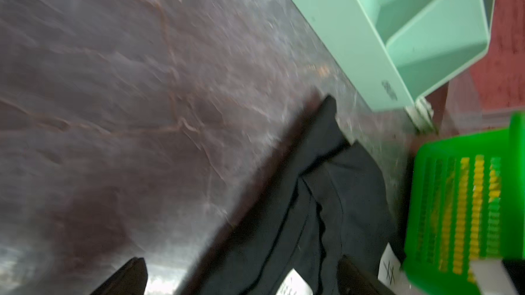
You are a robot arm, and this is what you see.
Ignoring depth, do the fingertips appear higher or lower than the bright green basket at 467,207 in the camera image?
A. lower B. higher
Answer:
A
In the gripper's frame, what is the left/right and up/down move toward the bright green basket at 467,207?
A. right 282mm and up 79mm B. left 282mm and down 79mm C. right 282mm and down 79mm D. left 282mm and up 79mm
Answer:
C
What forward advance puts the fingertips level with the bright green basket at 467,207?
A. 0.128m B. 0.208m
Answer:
A
